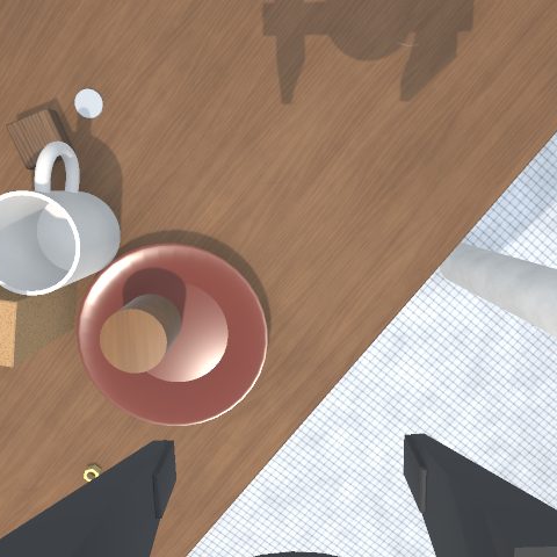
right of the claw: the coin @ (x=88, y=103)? no
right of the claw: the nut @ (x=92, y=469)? no
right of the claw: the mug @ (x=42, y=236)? no
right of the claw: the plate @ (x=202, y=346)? no
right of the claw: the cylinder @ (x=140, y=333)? no
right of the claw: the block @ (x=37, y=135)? no
